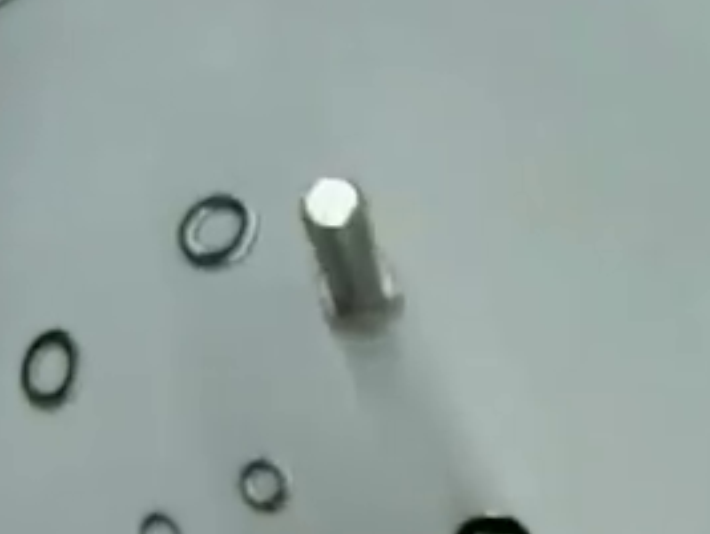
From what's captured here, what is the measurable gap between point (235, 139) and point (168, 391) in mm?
121

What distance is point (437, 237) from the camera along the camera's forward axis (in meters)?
0.228

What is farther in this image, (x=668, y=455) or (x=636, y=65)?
(x=636, y=65)

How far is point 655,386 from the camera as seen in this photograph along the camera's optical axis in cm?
18.8

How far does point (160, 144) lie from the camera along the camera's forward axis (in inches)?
10.62

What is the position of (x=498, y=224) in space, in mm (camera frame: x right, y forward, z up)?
(58, 227, 18)

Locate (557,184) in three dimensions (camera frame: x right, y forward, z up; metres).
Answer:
(0.086, 0.233, 0.037)

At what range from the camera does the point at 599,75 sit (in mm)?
260

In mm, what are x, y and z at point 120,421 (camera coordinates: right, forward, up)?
(-97, 210, -59)

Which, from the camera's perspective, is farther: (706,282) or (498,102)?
(498,102)

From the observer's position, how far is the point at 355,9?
299 millimetres

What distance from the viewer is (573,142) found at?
242mm

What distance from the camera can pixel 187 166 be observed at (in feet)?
0.856

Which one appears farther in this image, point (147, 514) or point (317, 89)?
point (317, 89)

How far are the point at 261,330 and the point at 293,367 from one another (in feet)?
0.066

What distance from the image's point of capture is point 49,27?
13.48 inches

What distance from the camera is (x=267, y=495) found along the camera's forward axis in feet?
0.626

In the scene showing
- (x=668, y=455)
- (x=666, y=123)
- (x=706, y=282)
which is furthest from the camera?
(x=666, y=123)

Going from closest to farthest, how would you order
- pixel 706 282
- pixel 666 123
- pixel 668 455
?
pixel 668 455, pixel 706 282, pixel 666 123

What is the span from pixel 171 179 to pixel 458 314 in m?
0.149

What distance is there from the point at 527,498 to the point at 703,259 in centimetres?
12.8

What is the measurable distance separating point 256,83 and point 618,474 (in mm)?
245

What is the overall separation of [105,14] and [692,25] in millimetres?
379
